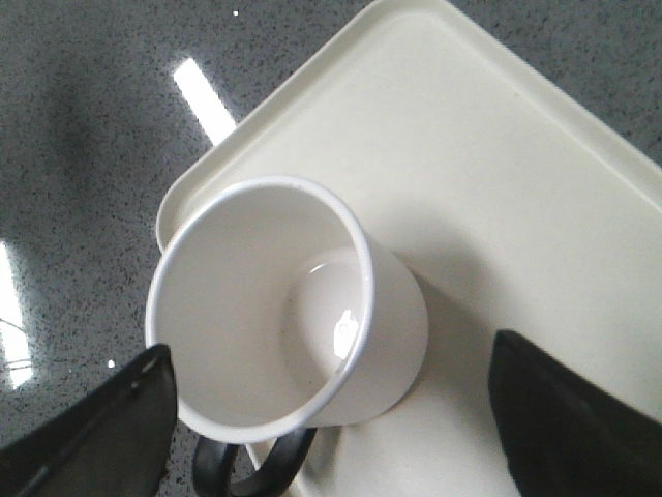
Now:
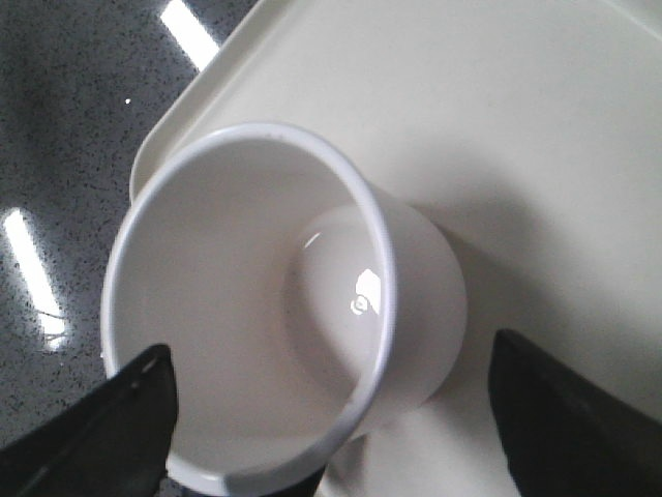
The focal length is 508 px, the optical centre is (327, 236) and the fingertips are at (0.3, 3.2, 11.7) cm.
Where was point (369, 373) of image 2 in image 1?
[342, 367]
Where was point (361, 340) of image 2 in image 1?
[339, 356]
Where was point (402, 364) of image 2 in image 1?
[372, 369]
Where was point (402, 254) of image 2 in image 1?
[381, 284]
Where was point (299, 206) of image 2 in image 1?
[302, 244]
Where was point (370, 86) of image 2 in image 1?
[365, 158]
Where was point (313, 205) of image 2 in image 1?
[313, 246]
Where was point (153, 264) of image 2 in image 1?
[187, 276]
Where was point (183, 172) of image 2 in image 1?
[222, 207]
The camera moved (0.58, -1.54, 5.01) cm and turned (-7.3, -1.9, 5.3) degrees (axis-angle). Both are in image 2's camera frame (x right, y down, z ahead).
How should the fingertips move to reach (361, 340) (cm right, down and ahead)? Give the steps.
Same point in image 1: (339, 356)
Lens distortion: small
Without the rotation = (339, 356) rotated by (7.3, 1.9, -5.3) degrees = (363, 287)
Shift in y = 287 - 340 = -53 px
Pixels from centre = 287 - 236 = 51 px
Depth = (focal length × move down - pixels from centre × move ahead) / shift = (508 × (-1.54) - 51 × 5.01) / (-53) = (-782.32 - 255.51) / (-53) = -1037.83 / (-53) = 19.6 cm
Right of the camera = (x - centre x) × depth / focal length = (361 - 327) × 19.6 / 508 = 1.3 cm
Down from the camera = (y - centre y) × depth / focal length = (340 - 236) × 19.6 / 508 = 4.0 cm
Offset = (right, down, depth) - fingertips = (1.3, 4.0, 19.6) - (0.3, 3.2, 11.7) = (1.0, 0.8, 7.9) cm
Would the fingertips close on that exact spot? no
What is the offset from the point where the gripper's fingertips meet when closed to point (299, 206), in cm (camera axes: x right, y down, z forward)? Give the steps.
Same point in image 1: (302, 244)
Lens distortion: small
Without the rotation = (302, 244) rotated by (7.3, 1.9, -5.3) degrees = (317, 181)
Shift in y = 181 - 206 = -25 px
Pixels from centre = 181 - 236 = -55 px
Depth = (focal length × move down - pixels from centre × move ahead) / shift = (508 × (-1.54) - (-55) × 5.01) / (-25) = (-782.32 - (-275.55)) / (-25) = -506.77 / (-25) = 20.3 cm
Right of the camera = (x - centre x) × depth / focal length = (299 - 327) × 20.3 / 508 = -1.1 cm
Down from the camera = (y - centre y) × depth / focal length = (206 - 236) × 20.3 / 508 = -1.2 cm
Offset = (right, down, depth) - fingertips = (-1.1, -1.2, 20.3) - (0.3, 3.2, 11.7) = (-1.4, -4.4, 8.6) cm
Would the fingertips close on that exact spot? no
